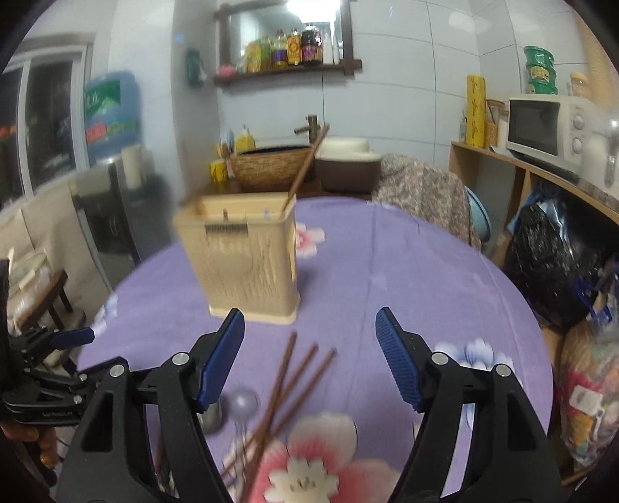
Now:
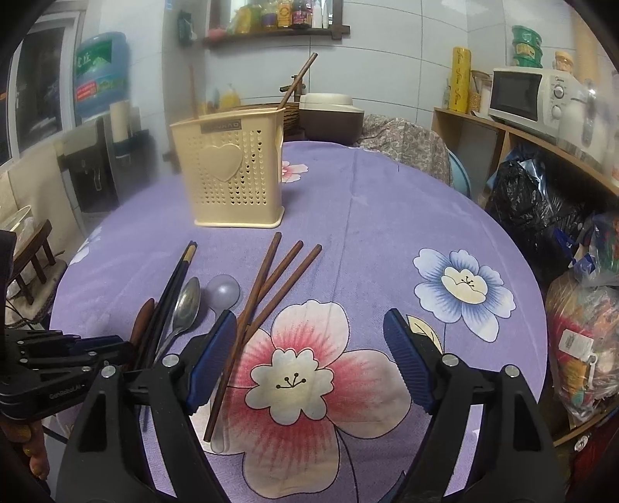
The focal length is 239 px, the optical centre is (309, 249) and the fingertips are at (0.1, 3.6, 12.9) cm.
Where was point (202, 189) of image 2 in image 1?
[214, 283]
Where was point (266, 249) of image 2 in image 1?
[281, 354]
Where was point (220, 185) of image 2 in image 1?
[232, 283]
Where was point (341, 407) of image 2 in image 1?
out of view
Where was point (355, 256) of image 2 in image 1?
[370, 359]
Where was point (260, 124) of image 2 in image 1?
[268, 230]
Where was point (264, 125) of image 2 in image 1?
[273, 232]
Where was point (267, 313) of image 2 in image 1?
[284, 422]
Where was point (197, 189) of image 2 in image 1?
[209, 283]
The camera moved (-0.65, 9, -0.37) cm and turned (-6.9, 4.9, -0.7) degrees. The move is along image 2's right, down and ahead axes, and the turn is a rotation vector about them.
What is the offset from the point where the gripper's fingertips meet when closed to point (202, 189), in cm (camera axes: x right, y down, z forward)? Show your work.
In image 1: (214, 283)
Lens distortion: too large to triangulate
Depth: about 28.9 cm
Right of the camera: about -14.4 cm
Down from the camera: about -8.1 cm
Offset = (right, down, depth) - fingertips = (-14.4, -8.1, 28.9) - (0.1, 3.6, 12.9) = (-14.5, -11.7, 16.0) cm
Between the fingers? no
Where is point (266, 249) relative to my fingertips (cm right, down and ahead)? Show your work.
In image 1: (281, 354)
Lens distortion: too large to triangulate
Depth: about 28.3 cm
Right of the camera: about -5.3 cm
Down from the camera: about 0.0 cm
Offset = (right, down, depth) - fingertips = (-5.3, 0.0, 28.3) - (0.1, 3.6, 12.9) = (-5.4, -3.6, 15.4) cm
Between the fingers? no
